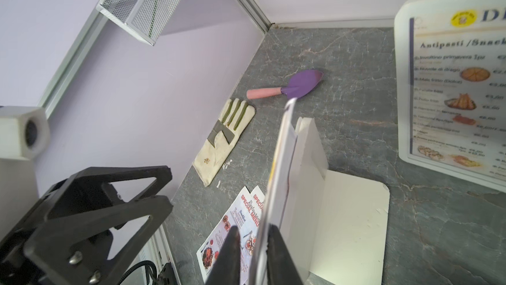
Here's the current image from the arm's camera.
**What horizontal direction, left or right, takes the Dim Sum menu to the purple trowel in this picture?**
Left.

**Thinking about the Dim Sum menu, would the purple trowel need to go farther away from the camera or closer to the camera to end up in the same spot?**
Closer.

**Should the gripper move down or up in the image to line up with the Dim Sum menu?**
Up.

